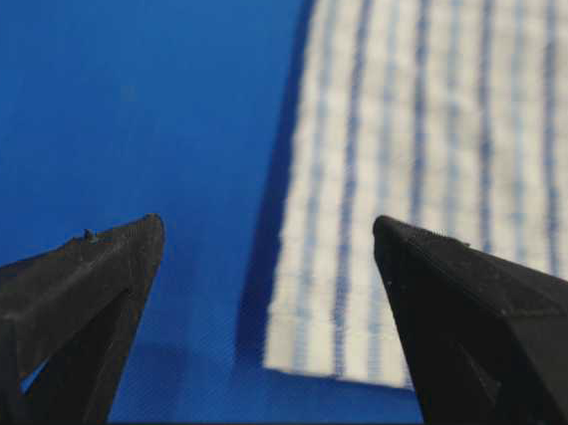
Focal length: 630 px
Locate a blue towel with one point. 431,173
